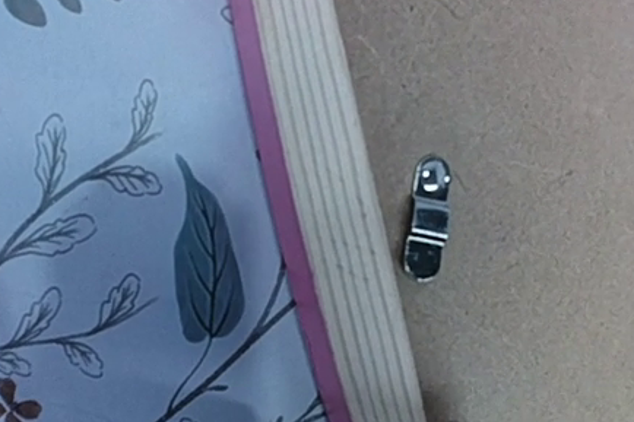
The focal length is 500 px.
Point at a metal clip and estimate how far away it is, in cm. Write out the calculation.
Position in the image: (428, 234)
Edge pixels: (421, 281), (437, 156)
Size in pixels = √((437 − 421)² + (281 − 156)²) = 126 px
True size ≈ 2.4 cm
Distance from the camera = focal length × true size / size in pixels = 500 × 2.4 / 126 = 9.5 cm
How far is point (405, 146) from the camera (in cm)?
9.4
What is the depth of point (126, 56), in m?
0.085
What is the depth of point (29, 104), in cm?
7.7
